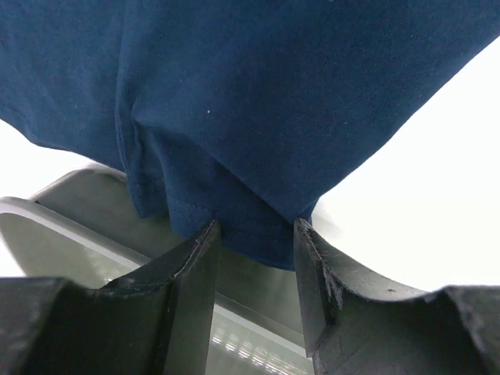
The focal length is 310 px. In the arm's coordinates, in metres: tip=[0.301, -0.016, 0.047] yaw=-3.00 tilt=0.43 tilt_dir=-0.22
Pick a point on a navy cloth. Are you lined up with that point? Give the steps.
Navy cloth: pixel (235, 108)
Where the gripper would land: (259, 220)
Error right in the image ≈ -0.015 m
Error up in the image ≈ 0.053 m
Image right, in the arm's axes = (cos(yaw), sin(yaw)) = (cos(-3.00), sin(-3.00)) = (-0.990, -0.141)
Image up, in the arm's axes = (-sin(yaw), cos(yaw)) = (0.141, -0.990)
Move = error right · image right + error up · image up = -0.015 · (-0.990, -0.141) + 0.053 · (0.141, -0.990) = (0.022, -0.050) m
Target = tip + move = (0.301, -0.016) + (0.022, -0.050) = (0.323, -0.066) m
Length of the move = √(0.022² + (-0.050)²) = 0.055 m
Lined up (within 0.02 m)? 0.055 ≥ 0.02, so no
